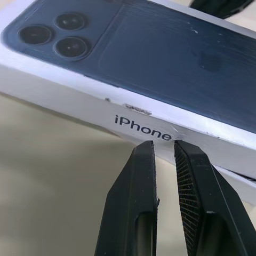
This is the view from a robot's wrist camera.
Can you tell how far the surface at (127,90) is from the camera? Roughly 9.5 cm
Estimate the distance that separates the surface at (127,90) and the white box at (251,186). Roughly 8.2 cm
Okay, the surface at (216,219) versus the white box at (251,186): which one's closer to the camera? The surface at (216,219)
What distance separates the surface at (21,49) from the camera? Roughly 10.2 cm
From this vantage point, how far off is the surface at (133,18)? Roughly 12.1 cm
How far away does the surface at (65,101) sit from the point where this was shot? Roughly 10.3 cm
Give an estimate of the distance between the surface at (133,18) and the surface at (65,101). Roughly 6.2 cm
